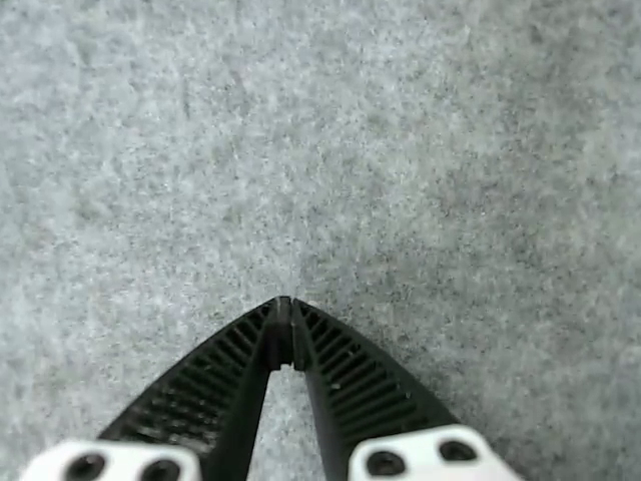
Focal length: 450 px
I need to know which of the surface at [247, 419] and the surface at [464, 317] is farther from the camera. surface at [464, 317]
Quick check: how far is the surface at [247, 419] from the surface at [464, 317] (centimeters)? No need to be exact. 7
What's the depth of the surface at [309, 164] in this frame (centimeters)? No need to be exact. 14
